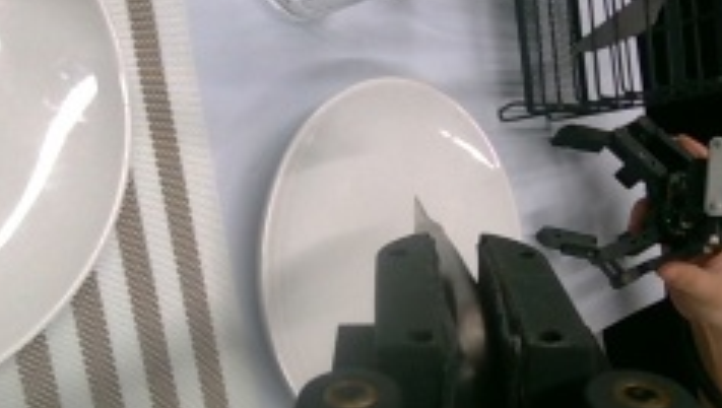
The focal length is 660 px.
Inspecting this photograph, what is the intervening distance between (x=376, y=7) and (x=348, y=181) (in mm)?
108

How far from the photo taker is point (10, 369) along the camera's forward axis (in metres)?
0.237

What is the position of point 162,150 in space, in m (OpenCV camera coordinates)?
(-0.083, -0.022, 0.286)

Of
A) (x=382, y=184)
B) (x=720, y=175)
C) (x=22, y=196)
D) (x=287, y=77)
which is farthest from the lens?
(x=720, y=175)

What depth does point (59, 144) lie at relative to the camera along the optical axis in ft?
0.815

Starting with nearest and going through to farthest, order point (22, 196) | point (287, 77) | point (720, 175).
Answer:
point (22, 196), point (287, 77), point (720, 175)

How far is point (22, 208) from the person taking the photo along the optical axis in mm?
239

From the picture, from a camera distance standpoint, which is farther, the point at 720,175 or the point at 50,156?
the point at 720,175

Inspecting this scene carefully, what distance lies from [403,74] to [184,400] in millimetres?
224

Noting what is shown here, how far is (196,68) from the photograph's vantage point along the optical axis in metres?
0.301

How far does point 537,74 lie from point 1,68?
37.7 centimetres

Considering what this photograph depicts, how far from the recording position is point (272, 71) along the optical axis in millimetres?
331

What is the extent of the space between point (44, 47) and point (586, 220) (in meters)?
0.439

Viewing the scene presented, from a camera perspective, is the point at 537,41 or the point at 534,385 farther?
the point at 537,41

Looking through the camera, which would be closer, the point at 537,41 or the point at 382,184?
the point at 382,184

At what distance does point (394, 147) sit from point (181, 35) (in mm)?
130

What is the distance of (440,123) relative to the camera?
39.2cm

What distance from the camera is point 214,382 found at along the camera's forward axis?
0.965ft

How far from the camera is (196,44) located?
0.302 m

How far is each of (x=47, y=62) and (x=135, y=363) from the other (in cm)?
12.0

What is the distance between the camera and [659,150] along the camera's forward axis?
1.621 ft

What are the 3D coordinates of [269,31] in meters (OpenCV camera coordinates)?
(-0.044, -0.083, 0.330)

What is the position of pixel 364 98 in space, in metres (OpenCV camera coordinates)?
(0.002, -0.054, 0.344)
